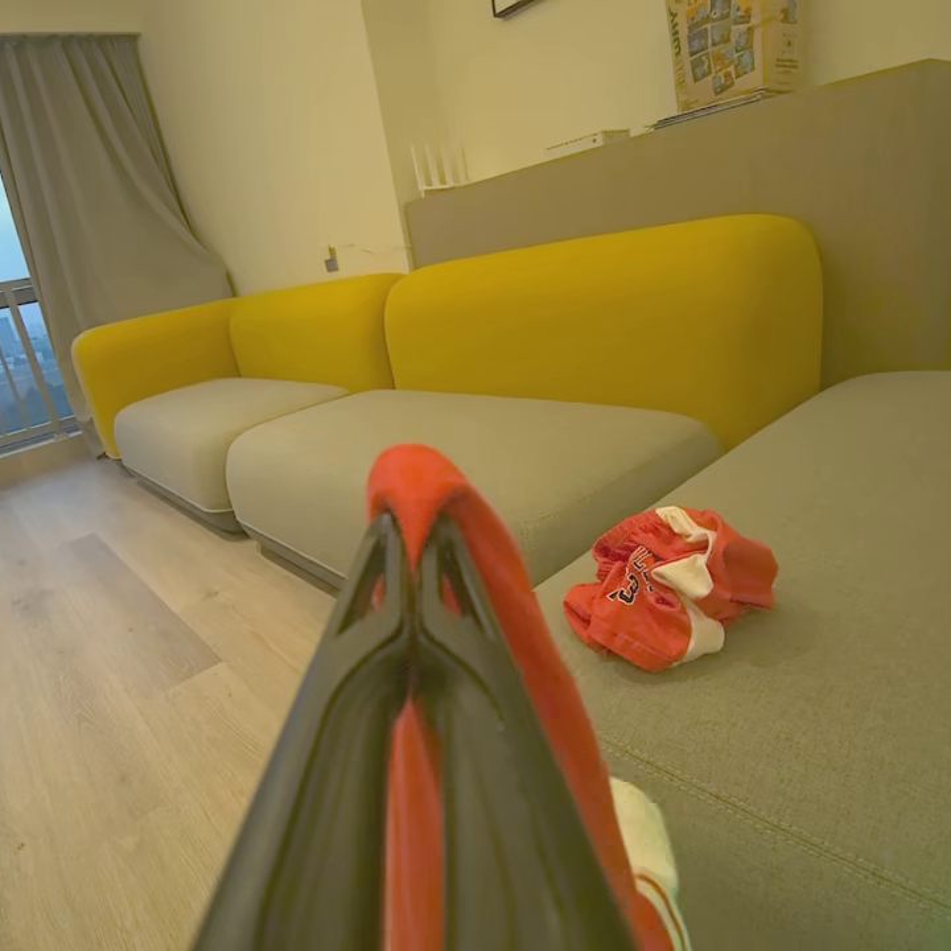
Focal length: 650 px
The real-world width of the garment at pixel (688, 572) is close to 0.134 m.
The depth at the garment at pixel (688, 572) is 0.515 m.
